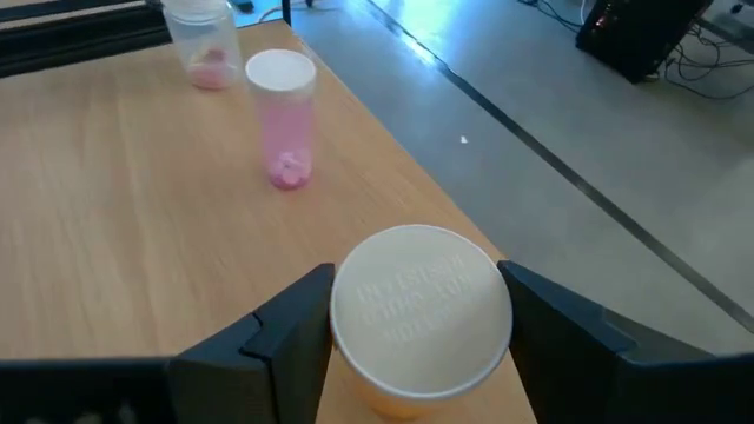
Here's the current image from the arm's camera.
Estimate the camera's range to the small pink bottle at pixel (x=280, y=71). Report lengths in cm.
The small pink bottle at pixel (x=280, y=71) has a depth from the camera of 14.7 centimetres.
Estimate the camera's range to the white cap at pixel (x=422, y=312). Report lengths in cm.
The white cap at pixel (x=422, y=312) has a depth from the camera of 9.1 centimetres.
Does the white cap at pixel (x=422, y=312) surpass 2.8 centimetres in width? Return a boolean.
true
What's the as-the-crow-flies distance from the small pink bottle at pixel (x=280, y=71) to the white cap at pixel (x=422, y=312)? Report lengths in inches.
The small pink bottle at pixel (x=280, y=71) and the white cap at pixel (x=422, y=312) sit about 4.3 inches from each other.
